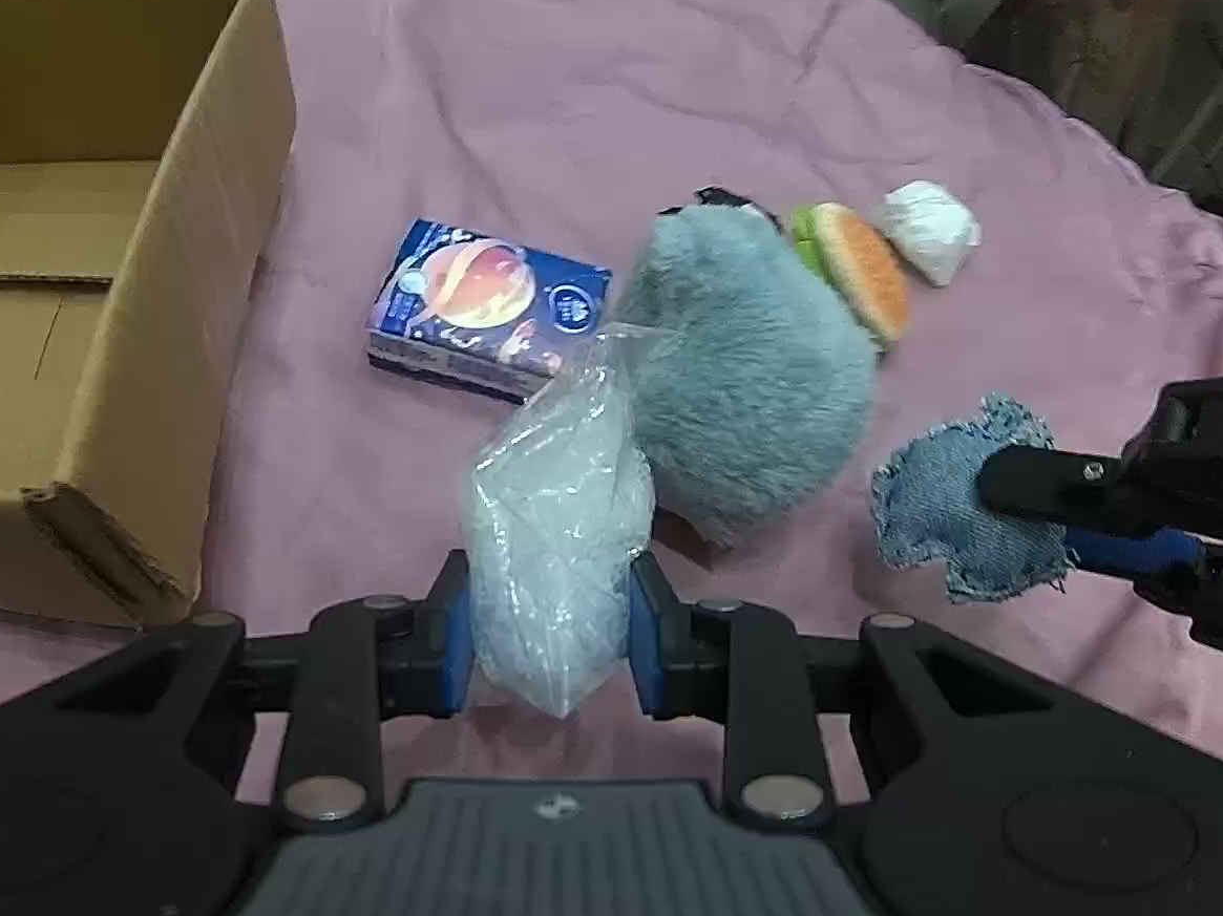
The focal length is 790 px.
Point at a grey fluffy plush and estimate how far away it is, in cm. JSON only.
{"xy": [746, 376], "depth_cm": 19.0}
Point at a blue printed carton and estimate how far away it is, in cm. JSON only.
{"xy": [484, 307], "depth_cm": 24.9}
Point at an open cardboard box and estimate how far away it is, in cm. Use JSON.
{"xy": [69, 334], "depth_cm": 23.5}
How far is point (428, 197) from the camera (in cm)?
29.7
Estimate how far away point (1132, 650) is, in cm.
21.2
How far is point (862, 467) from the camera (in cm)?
25.8
